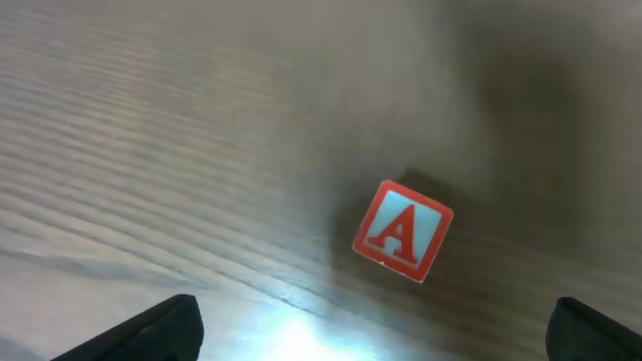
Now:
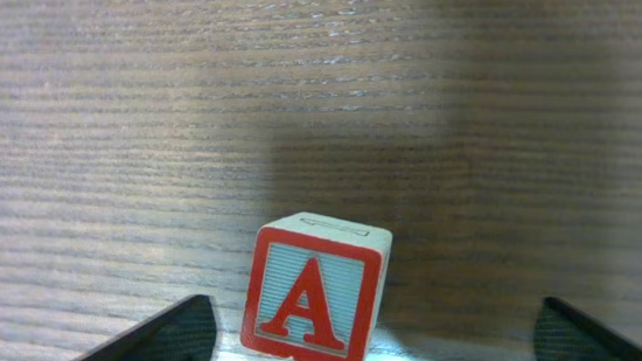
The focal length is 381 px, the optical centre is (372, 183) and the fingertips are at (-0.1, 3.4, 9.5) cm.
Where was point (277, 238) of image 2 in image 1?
[392, 188]
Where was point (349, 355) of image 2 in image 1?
[419, 268]
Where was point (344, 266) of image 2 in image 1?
[429, 214]
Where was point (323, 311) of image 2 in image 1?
[410, 237]
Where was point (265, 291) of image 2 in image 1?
[377, 219]
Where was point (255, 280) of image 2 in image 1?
[372, 211]
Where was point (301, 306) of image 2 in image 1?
[397, 232]
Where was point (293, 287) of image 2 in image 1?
[395, 220]
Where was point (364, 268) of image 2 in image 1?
[441, 218]
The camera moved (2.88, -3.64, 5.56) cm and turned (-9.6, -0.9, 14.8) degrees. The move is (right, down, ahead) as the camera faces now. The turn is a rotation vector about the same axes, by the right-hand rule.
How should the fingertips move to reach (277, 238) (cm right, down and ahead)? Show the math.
Match in image 1: (392, 188)
Lens distortion: small
Corrected for the turn = (392, 188) rotated by (9.6, 0.9, -14.8) degrees = (391, 118)
Parallax in y = 118 - 238 = -120 px
Pixels from centre = 118 - 183 = -65 px
Depth = (focal length × move down - pixels from centre × move ahead) / parallax = (381 × (-3.64) - (-65) × 5.56) / (-120) = (-1386.84 - (-361.4)) / (-120) = -1025.44 / (-120) = 8.5 cm
Right of the camera = (x - centre x) × depth / focal length = (277 - 372) × 8.5 / 381 = -2.1 cm
Down from the camera = (y - centre y) × depth / focal length = (238 - 183) × 8.5 / 381 = 1.2 cm
Offset = (right, down, depth) - fingertips = (-2.1, 1.2, 8.5) - (-0.1, 3.4, 9.5) = (-2.0, -2.2, -1.0) cm
If I closed now, would that point be between the fingertips? no
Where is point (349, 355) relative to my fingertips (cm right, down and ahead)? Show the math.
Match in image 1: (419, 268)
Lens distortion: small
Corrected for the turn = (419, 268) rotated by (9.6, 0.9, -14.8) degrees = (436, 188)
Parallax in y = 188 - 355 = -167 px
Pixels from centre = 188 - 183 = 5 px
Depth = (focal length × move down - pixels from centre × move ahead) / parallax = (381 × (-3.64) - 5 × 5.56) / (-167) = (-1386.84 - 27.8) / (-167) = -1414.64 / (-167) = 8.5 cm
Right of the camera = (x - centre x) × depth / focal length = (349 - 372) × 8.5 / 381 = -0.5 cm
Down from the camera = (y - centre y) × depth / focal length = (355 - 183) × 8.5 / 381 = 3.8 cm
Offset = (right, down, depth) - fingertips = (-0.5, 3.8, 8.5) - (-0.1, 3.4, 9.5) = (-0.4, 0.4, -1.0) cm
If I closed now, would that point be between the fingertips? yes
